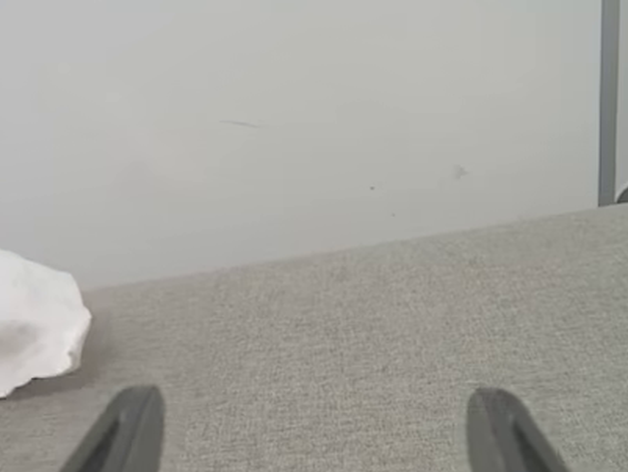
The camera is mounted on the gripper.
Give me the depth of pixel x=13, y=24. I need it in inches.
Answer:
~20.2in
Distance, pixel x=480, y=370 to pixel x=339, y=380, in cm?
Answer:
~4.9cm
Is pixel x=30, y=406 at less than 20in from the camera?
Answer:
yes
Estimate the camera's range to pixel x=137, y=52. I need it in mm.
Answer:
~524mm
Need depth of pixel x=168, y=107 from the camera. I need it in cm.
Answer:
~53.8cm
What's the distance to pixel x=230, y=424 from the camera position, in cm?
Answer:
~26.1cm
